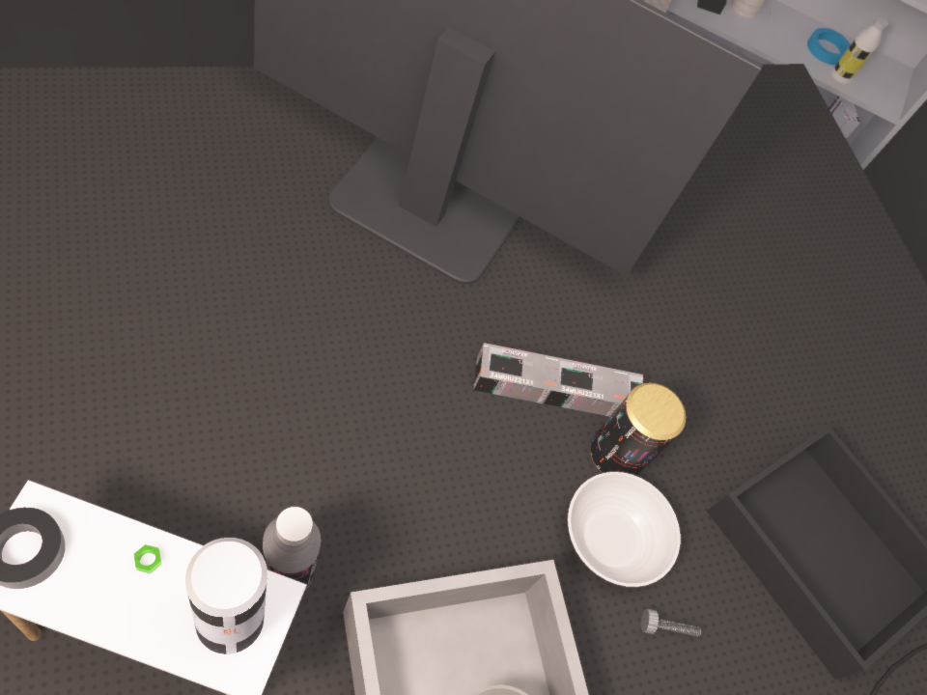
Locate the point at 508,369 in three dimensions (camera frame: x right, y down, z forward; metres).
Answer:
(0.051, 0.025, 1.001)

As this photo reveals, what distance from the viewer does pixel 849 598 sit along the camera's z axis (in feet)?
3.23

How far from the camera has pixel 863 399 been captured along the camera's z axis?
3.723 ft

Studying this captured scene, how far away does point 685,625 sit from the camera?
3.005 feet

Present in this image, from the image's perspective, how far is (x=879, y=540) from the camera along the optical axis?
1.03 meters

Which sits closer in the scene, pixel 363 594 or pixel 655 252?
pixel 363 594

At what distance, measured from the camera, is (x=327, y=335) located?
1.01 metres

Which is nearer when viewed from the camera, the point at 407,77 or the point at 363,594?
the point at 363,594

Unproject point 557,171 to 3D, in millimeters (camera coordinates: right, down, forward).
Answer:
(106, -198, 983)

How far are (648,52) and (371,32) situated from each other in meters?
0.32

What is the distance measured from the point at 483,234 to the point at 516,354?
0.636 ft

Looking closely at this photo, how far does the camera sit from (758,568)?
96.8cm

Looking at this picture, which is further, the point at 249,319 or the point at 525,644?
the point at 249,319

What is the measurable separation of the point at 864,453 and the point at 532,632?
50.1cm

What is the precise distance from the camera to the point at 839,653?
91.3cm

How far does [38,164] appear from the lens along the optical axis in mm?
1047

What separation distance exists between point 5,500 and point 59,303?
22.8 cm

